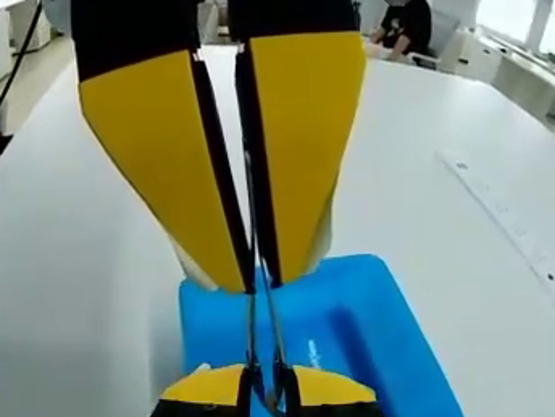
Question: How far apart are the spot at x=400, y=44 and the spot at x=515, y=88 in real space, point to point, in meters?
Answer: approx. 1.33 meters

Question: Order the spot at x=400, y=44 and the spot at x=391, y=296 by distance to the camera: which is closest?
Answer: the spot at x=391, y=296

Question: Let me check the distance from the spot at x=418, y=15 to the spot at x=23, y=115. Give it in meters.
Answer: approx. 2.69 meters

